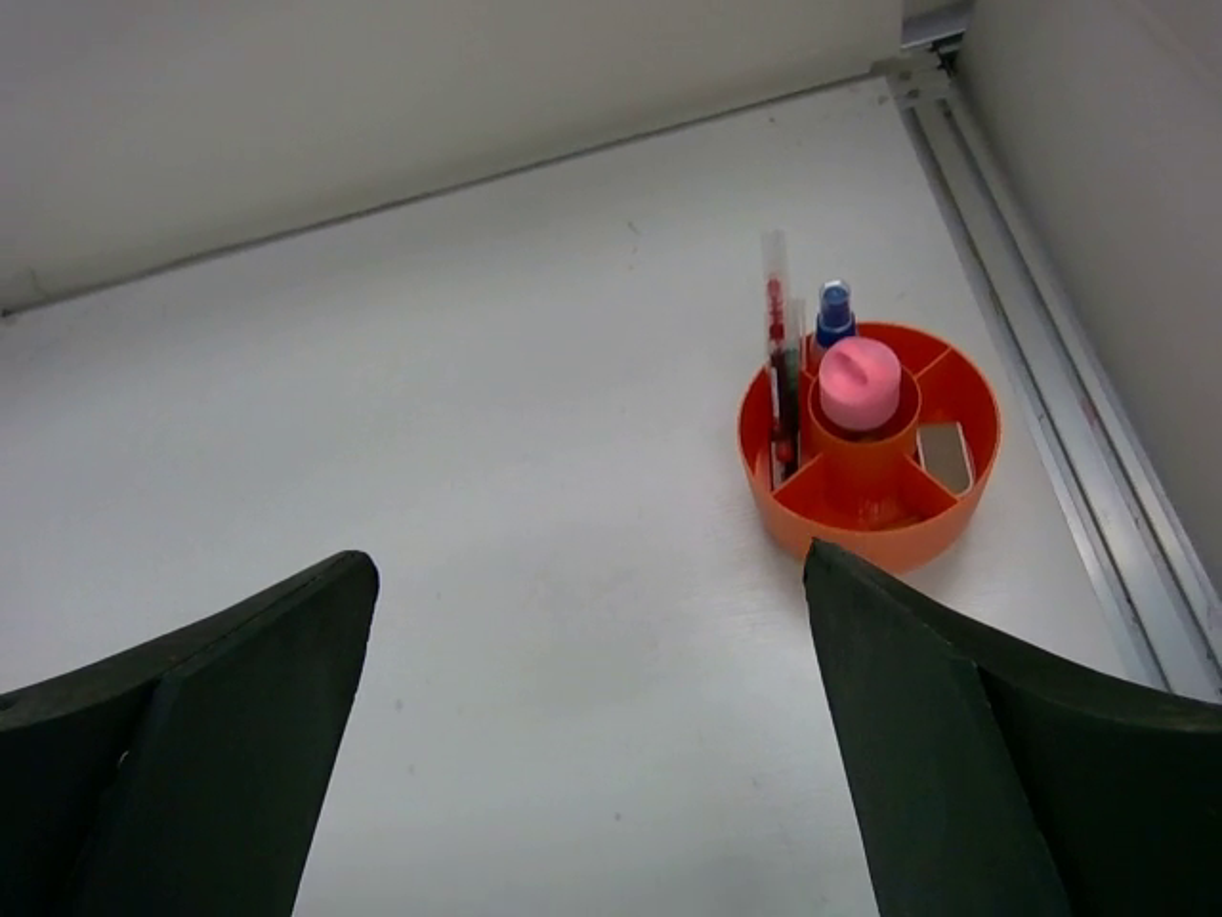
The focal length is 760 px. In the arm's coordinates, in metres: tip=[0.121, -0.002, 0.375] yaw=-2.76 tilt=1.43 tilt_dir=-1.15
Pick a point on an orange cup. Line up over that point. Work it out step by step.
Orange cup: pixel (869, 539)
Going straight down, the gripper lands at: (768, 803)
Error right in the picture: about 0.078 m
Error up in the picture: about 0.120 m
Picture right, in the arm's axes = (cos(yaw), sin(yaw)) = (cos(-2.76), sin(-2.76)) = (-0.928, -0.372)
Picture up, in the arm's axes = (-sin(yaw), cos(yaw)) = (0.372, -0.928)
Move = error right * picture right + error up * picture up = 0.078 * (-0.928, -0.372) + 0.120 * (0.372, -0.928) = (-0.028, -0.140) m
Target = tip + move = (0.121, -0.002) + (-0.028, -0.140) = (0.093, -0.142) m
Distance to move = sqrt((-0.028)^2 + (-0.140)^2) = 0.143 m
Already lined up (within 0.02 m)? 0.143 >= 0.02, so no
